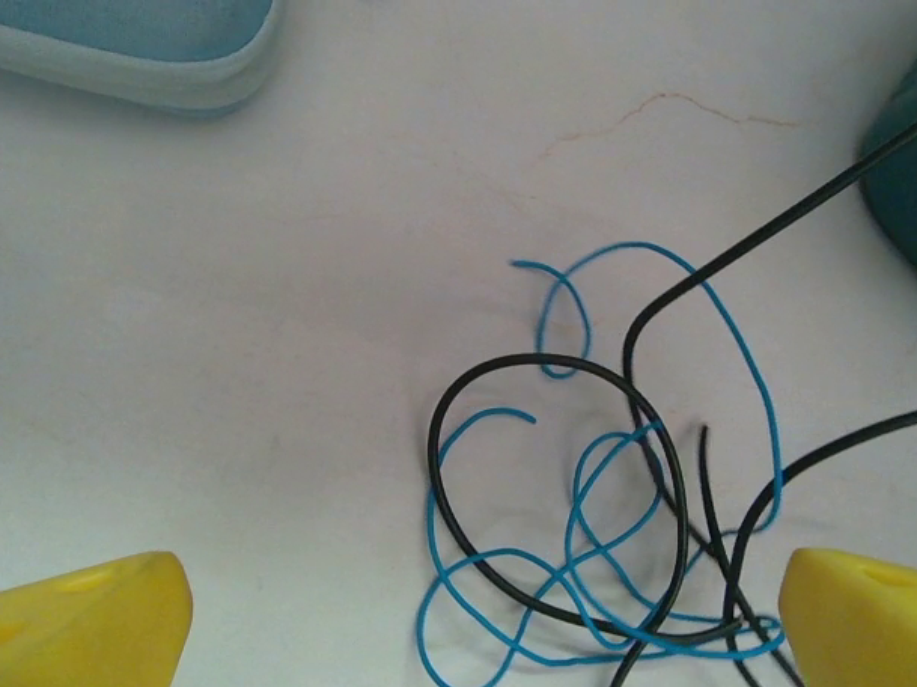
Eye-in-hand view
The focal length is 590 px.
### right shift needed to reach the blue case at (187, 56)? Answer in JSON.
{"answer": false}

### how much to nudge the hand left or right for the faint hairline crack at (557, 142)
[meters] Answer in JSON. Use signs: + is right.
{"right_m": 0.028}

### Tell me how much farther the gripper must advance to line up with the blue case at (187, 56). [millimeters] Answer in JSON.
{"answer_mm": 98}

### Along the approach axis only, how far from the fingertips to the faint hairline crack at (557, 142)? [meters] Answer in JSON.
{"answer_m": 0.162}

